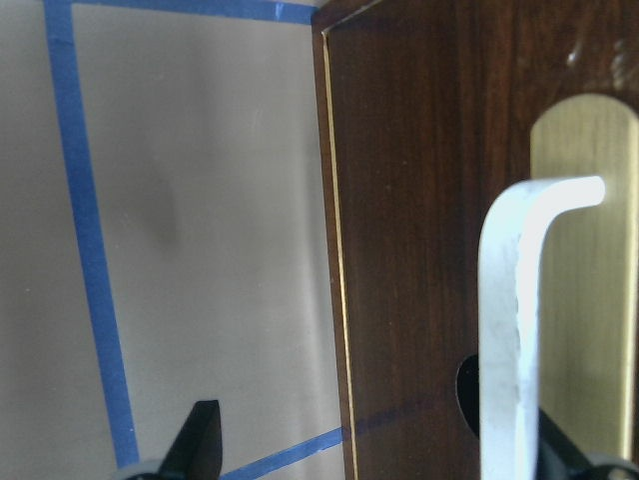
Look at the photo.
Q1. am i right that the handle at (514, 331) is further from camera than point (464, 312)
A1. No

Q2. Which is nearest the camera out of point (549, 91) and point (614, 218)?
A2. point (614, 218)

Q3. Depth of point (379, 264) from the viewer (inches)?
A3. 9

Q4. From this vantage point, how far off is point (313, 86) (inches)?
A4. 10

